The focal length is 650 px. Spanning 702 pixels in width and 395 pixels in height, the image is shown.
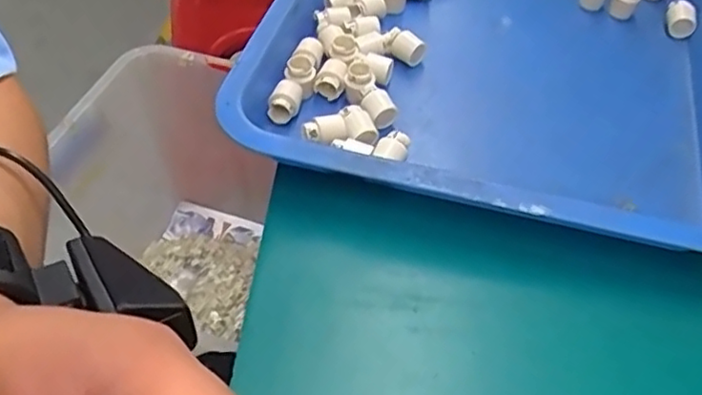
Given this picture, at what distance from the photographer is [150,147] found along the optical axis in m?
1.196

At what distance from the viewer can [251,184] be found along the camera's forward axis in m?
1.128

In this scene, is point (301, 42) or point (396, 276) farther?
point (301, 42)

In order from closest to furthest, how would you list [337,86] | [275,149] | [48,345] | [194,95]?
[48,345], [275,149], [337,86], [194,95]

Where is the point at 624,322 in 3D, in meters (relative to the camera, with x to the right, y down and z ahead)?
(0.151, 0.069, 0.358)

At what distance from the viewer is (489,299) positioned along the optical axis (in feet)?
1.234

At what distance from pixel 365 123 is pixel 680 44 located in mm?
289

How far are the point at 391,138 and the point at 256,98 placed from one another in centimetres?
9.6

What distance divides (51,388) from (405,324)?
24.3 centimetres

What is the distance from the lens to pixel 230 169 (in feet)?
3.739

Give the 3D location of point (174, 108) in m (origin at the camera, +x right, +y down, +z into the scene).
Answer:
(-0.314, -0.158, 1.151)

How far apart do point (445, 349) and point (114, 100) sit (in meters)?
1.000

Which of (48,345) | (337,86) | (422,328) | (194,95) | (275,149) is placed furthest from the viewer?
(194,95)

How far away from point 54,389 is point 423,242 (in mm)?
294

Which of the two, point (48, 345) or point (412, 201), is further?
point (412, 201)

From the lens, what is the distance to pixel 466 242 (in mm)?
407

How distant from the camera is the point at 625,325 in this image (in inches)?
14.02

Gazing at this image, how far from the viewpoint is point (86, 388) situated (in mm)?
130

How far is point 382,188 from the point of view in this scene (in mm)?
427

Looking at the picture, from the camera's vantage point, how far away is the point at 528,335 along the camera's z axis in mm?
358

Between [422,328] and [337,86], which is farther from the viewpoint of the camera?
[337,86]

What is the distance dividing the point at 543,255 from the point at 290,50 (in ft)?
0.768

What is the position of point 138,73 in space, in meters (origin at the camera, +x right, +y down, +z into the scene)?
(-0.379, -0.221, 1.160)
